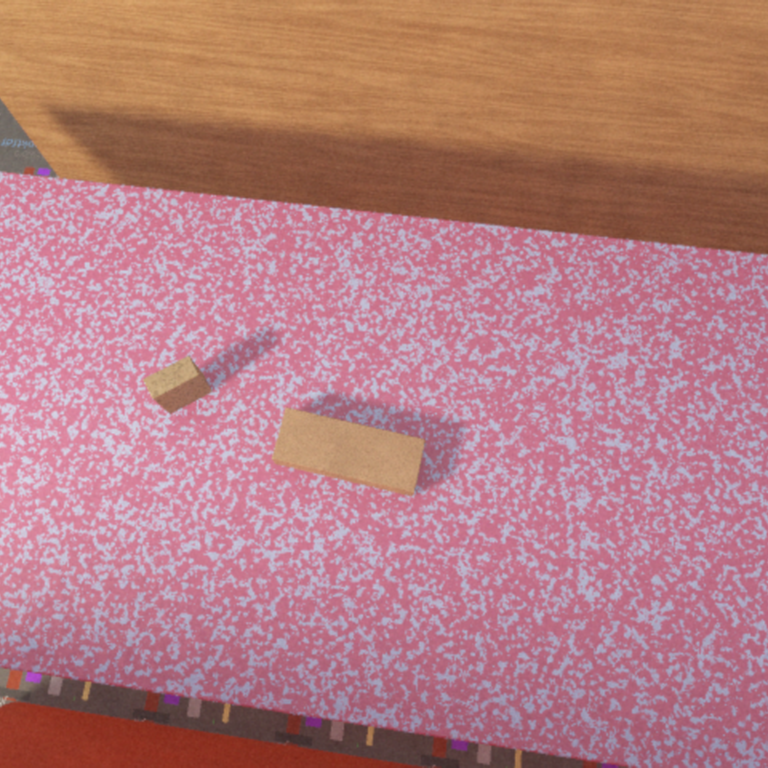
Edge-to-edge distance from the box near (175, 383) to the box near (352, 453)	8.9 cm
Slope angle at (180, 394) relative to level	89°
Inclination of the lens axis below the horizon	74°
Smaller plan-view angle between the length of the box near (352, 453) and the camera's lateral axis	13°
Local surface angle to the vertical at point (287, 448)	90°
